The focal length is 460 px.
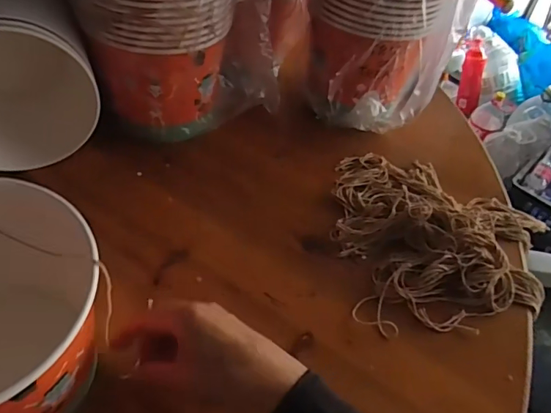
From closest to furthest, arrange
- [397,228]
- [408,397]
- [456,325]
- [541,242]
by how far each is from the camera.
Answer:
[408,397], [456,325], [397,228], [541,242]

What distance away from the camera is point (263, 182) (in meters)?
0.543

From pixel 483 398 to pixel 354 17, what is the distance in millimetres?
399

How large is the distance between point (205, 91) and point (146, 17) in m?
0.127

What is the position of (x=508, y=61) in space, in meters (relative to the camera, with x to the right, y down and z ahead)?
(0.940, -0.588, 1.890)

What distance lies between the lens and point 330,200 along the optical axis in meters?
0.531

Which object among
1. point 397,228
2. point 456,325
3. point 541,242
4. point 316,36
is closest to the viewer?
point 456,325

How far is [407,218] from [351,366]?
17.2cm

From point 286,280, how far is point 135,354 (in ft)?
0.526

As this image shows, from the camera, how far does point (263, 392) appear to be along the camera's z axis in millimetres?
311

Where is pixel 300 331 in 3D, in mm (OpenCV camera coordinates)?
(23, 114, 424)

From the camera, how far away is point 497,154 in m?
1.607

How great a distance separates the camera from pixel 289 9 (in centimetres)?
61.3

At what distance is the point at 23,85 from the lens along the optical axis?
1.834 feet

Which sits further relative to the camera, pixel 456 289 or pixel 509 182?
pixel 509 182

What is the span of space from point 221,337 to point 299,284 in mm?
155

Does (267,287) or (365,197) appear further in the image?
(365,197)

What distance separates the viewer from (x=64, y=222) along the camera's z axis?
34.2 centimetres

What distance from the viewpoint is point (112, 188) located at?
49.6 centimetres

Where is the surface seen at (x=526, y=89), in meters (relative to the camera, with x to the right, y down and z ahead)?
(0.990, -0.461, 1.847)

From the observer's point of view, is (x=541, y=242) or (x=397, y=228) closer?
(x=397, y=228)

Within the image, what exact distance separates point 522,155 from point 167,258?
1.483 metres

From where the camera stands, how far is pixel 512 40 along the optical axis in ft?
7.079
